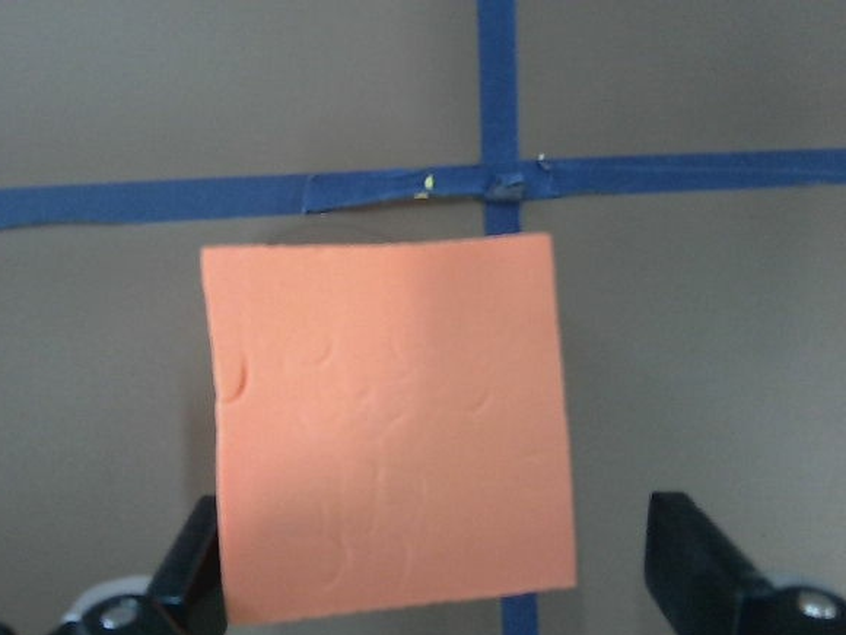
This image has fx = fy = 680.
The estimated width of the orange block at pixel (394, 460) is 0.060 m.
